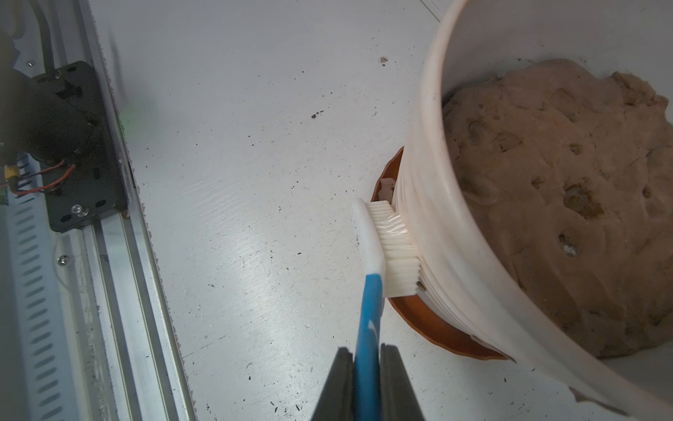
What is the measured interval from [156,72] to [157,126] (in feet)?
0.24

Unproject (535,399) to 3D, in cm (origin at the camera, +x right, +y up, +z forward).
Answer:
(17.0, -15.5, 21.5)

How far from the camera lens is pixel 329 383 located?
7.1cm

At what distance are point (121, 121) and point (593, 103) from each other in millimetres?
437

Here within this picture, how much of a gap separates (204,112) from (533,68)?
0.32m

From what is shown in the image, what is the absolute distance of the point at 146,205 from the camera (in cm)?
25.1

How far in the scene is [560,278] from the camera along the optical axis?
4.64 inches

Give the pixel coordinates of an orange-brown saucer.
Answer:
(430, 321)

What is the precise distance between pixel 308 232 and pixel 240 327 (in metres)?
0.11

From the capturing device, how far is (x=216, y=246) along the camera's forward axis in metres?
0.24

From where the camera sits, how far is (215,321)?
22.7cm

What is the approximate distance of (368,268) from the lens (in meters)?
0.10

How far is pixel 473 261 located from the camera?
2.92 inches

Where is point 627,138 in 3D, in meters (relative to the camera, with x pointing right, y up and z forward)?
(0.161, 0.043, 0.136)

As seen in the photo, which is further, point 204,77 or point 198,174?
point 204,77

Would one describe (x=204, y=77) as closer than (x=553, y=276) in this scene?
No

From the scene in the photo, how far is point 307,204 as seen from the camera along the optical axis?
25.3 centimetres

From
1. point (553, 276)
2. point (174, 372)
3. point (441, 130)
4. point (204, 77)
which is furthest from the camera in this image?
point (204, 77)
